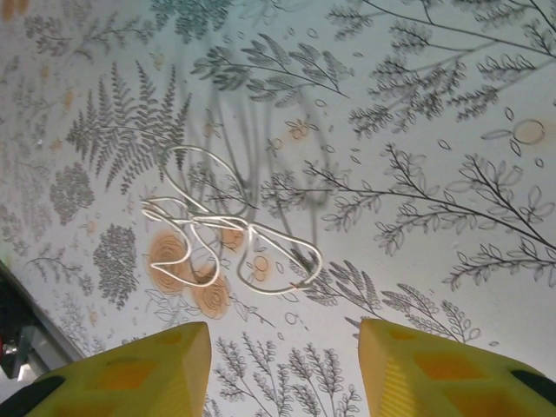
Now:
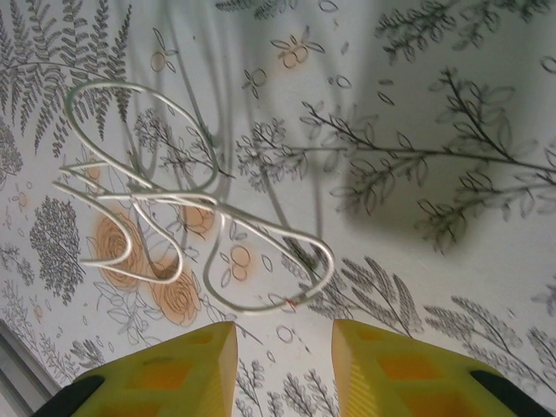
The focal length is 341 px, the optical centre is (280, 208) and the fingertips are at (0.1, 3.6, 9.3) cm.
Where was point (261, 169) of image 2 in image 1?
[276, 203]
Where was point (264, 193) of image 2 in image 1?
[278, 219]
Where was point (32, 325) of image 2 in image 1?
[87, 329]
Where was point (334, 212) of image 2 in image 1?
[324, 231]
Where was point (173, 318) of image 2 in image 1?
[208, 313]
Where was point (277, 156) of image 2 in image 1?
[288, 195]
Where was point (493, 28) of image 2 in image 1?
[412, 122]
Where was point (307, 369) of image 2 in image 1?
[306, 343]
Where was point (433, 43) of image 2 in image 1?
[381, 128]
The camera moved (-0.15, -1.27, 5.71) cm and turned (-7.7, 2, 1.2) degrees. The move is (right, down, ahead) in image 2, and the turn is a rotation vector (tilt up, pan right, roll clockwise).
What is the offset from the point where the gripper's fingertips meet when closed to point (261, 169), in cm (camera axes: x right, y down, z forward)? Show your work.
Same point in image 1: (276, 203)
Lens distortion: small
Corrected for the turn = (276, 203) rotated by (7.7, -2, -1.2) degrees = (263, 157)
Shift in y = 157 − 169 = -12 px
Pixels from centre = 157 − 208 = -51 px
Depth = (focal length × move down − pixels from centre × move ahead) / shift = (341 × (-1.27) − (-51) × 5.71) / (-12) = (-433.07 − (-291.21)) / (-12) = -141.86 / (-12) = 11.8 cm
Right of the camera = (x − centre x) × depth / focal length = (261 − 280) × 11.8 / 341 = -0.7 cm
Down from the camera = (y − centre y) × depth / focal length = (169 − 208) × 11.8 / 341 = -1.3 cm
From the fingertips = (right, down, depth) − fingertips = (-0.7, -1.3, 11.8) − (0.1, 3.6, 9.3) = (-0.8, -4.9, 2.5) cm
Would the fingertips close on that exact spot? no
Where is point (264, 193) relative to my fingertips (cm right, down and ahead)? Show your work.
Same point in image 1: (278, 219)
Lens distortion: small
Corrected for the turn = (278, 219) rotated by (7.7, -2, -1.2) degrees = (266, 173)
Shift in y = 173 − 193 = -20 px
Pixels from centre = 173 − 208 = -35 px
Depth = (focal length × move down − pixels from centre × move ahead) / shift = (341 × (-1.27) − (-35) × 5.71) / (-20) = (-433.07 − (-199.85)) / (-20) = -233.22 / (-20) = 11.7 cm
Right of the camera = (x − centre x) × depth / focal length = (264 − 280) × 11.7 / 341 = -0.5 cm
Down from the camera = (y − centre y) × depth / focal length = (193 − 208) × 11.7 / 341 = -0.5 cm
From the fingertips = (right, down, depth) − fingertips = (-0.5, -0.5, 11.7) − (0.1, 3.6, 9.3) = (-0.6, -4.1, 2.4) cm
Would the fingertips close on that exact spot? no
